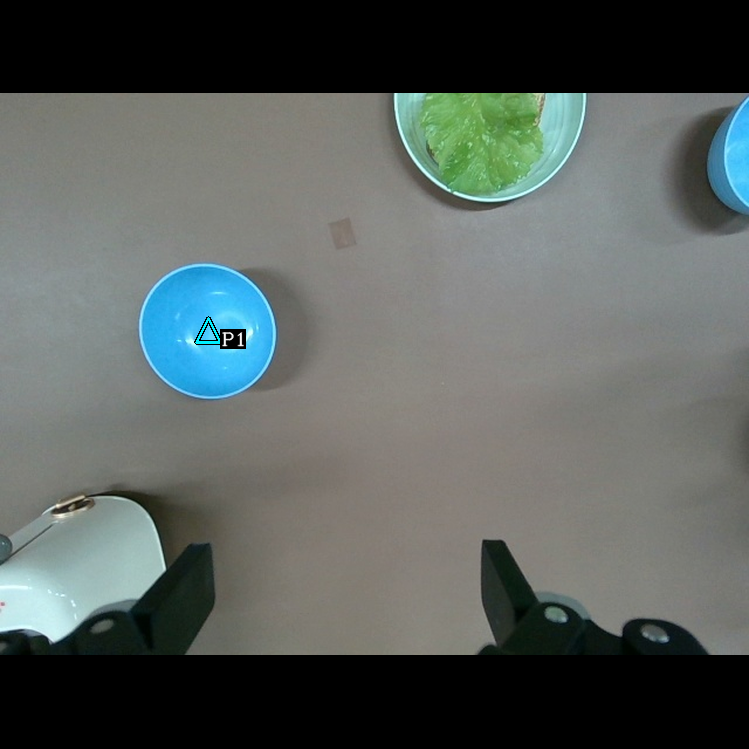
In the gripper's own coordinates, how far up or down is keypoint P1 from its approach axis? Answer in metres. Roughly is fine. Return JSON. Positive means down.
{"down_m": -0.09}
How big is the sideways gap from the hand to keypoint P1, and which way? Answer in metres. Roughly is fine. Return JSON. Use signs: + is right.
{"right_m": -0.17}
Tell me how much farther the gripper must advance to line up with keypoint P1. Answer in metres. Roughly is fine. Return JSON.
{"value_m": 0.34}
